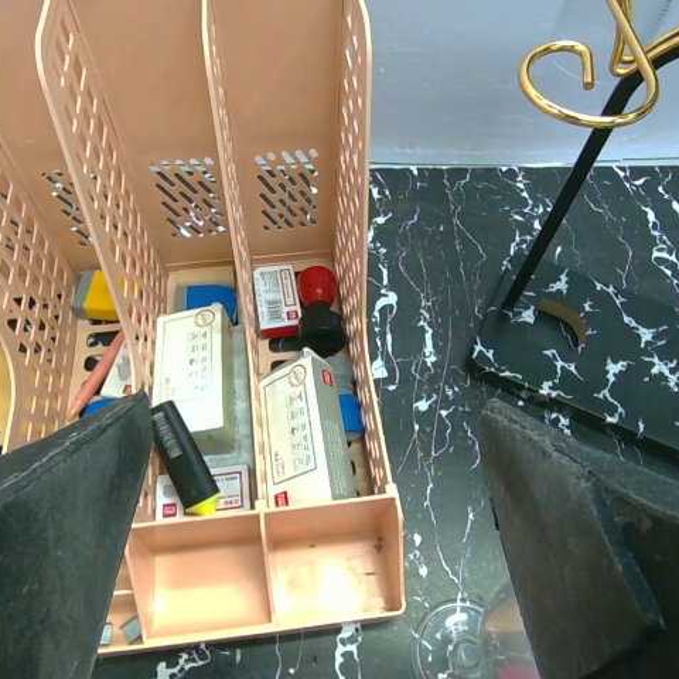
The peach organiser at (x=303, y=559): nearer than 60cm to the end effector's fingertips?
Yes
